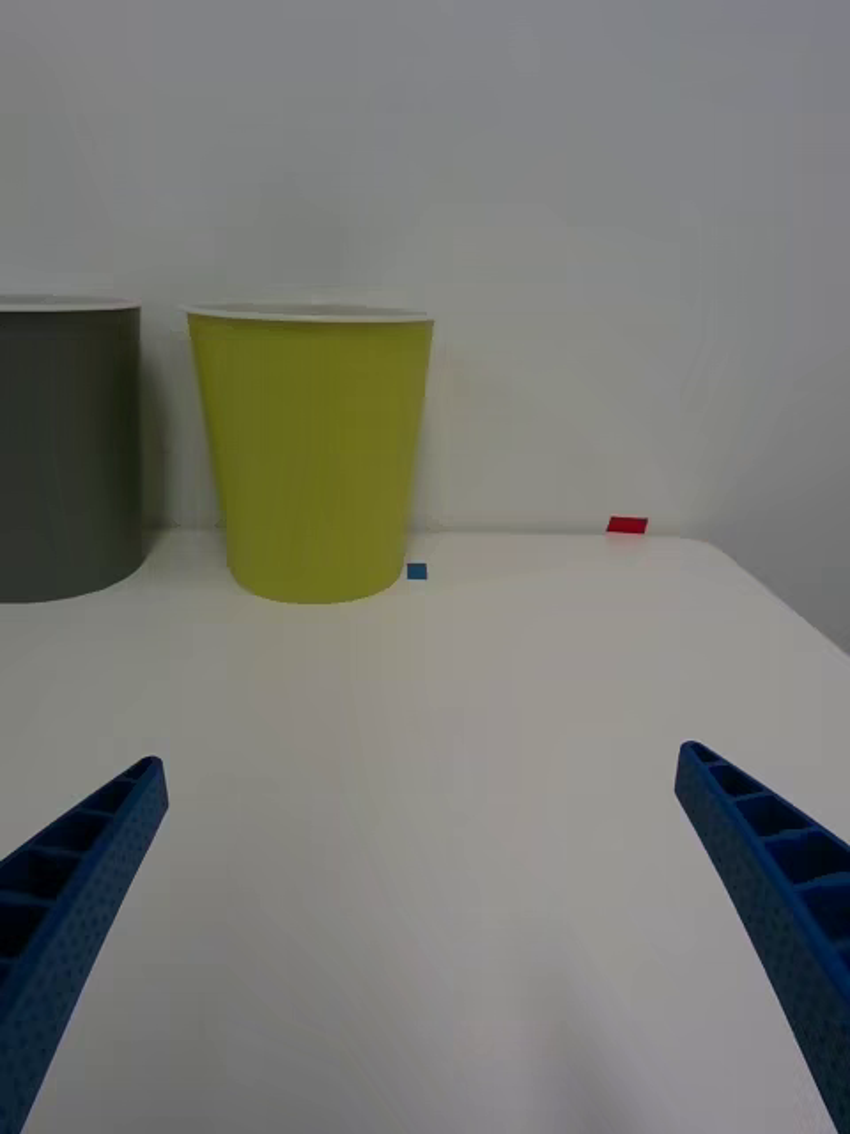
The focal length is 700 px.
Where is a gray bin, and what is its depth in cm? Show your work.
Pixel: (69, 392)
Opposite edges: (71, 300), (71, 594)
Size in the image = 594 − 300 = 294 px
Physical size ≈ 23.3 cm
Distance from the camera = focal length × physical size ÷ size in the image = 700 × 23.3 ÷ 294 = 55.5 cm
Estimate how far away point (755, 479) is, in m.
0.764
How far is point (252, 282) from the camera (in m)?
0.644
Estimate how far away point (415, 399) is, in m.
0.562
